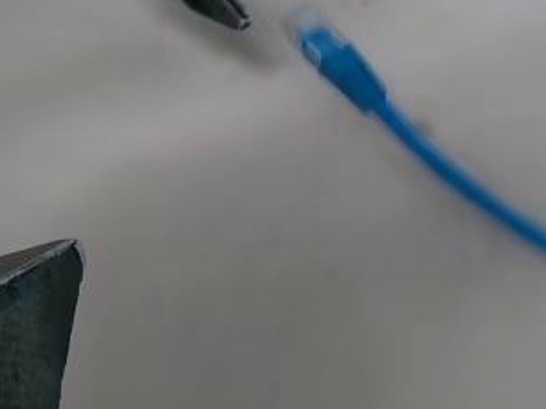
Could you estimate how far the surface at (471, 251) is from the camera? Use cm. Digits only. 18.3
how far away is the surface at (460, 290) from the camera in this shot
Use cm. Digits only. 17.5
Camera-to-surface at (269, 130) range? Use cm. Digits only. 20.0
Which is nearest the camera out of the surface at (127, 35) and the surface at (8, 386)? surface at (8, 386)
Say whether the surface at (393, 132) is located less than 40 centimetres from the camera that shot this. Yes
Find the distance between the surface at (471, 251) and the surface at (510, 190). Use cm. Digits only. 2.4
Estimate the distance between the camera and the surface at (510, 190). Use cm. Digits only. 19.5
